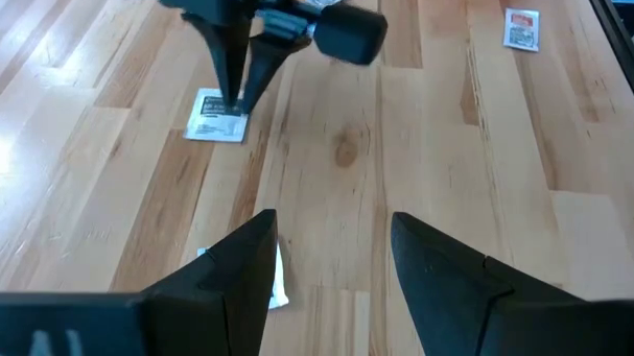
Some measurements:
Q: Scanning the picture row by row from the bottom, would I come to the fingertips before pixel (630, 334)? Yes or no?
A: No.
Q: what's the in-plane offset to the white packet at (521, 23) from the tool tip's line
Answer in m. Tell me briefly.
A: Slide 0.211 m right and 0.081 m up.
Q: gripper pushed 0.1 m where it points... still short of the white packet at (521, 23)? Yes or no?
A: yes
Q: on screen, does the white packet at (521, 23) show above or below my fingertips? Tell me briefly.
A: In the shot, the white packet at (521, 23) is above the fingertips.
